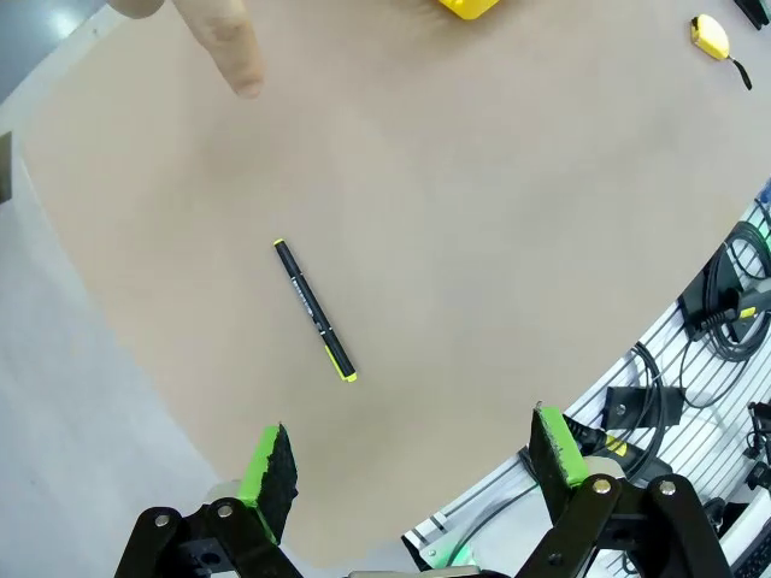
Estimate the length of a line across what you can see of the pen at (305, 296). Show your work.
Real size ≈ 13.5 cm
Edges: (275, 240), (352, 381)
Size in pixels = √((352 - 275)² + (381 - 240)²) = 161 px
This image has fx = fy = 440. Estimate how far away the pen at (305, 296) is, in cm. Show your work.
Depth = focal length × real size / size in pixels = 440 × 13.5 / 161 = 36.9 cm
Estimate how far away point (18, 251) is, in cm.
116.4
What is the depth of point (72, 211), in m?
0.349
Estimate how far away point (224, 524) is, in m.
0.088
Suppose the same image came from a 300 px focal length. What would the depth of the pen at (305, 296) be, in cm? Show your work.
Depth = focal length × real size / size in pixels = 300 × 13.5 / 161 = 25.2 cm
